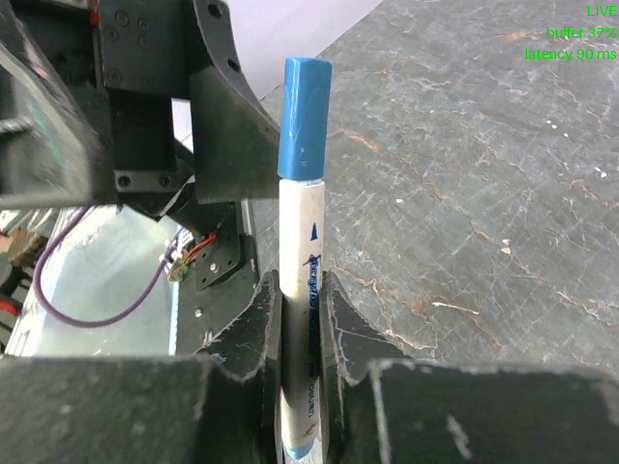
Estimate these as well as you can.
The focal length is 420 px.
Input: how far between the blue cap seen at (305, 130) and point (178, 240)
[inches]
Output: 20.1 inches
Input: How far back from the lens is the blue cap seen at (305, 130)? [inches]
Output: 4.1 inches
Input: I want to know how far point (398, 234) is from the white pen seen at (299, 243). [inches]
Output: 9.9 inches
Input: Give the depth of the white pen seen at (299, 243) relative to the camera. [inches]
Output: 4.5 inches
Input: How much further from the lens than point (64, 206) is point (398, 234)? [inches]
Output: 9.8 inches
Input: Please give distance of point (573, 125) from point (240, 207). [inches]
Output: 14.1 inches
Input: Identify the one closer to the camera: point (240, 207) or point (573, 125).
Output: Point (573, 125)
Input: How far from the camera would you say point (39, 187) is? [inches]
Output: 4.5 inches
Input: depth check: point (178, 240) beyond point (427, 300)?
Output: Yep
